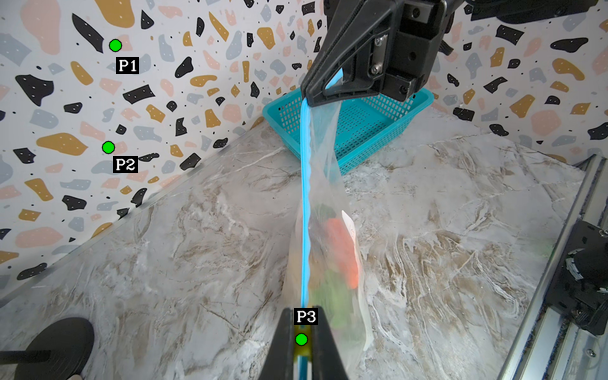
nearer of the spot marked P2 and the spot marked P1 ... the spot marked P1
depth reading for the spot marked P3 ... 8.3 cm
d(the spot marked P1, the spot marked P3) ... 54.7 cm
